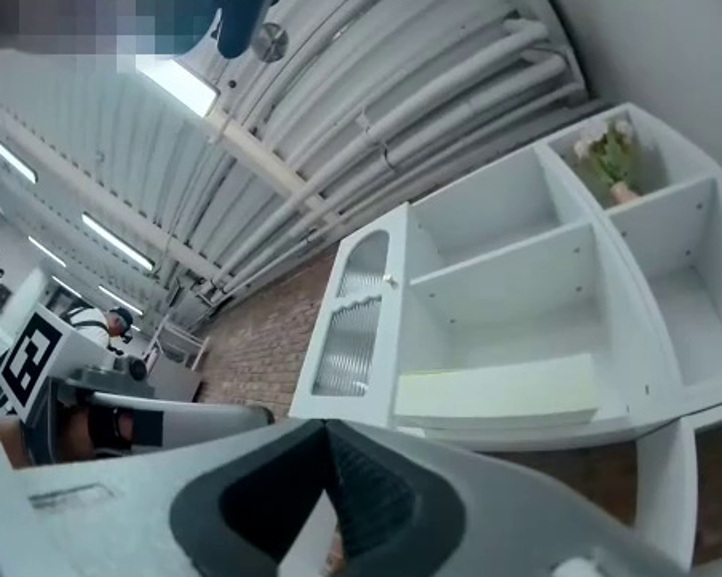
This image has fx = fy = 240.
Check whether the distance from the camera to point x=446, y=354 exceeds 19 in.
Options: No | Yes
Yes
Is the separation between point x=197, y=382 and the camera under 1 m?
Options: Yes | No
No
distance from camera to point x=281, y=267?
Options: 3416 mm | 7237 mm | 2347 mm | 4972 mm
2347 mm
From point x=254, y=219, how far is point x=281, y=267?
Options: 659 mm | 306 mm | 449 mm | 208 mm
659 mm
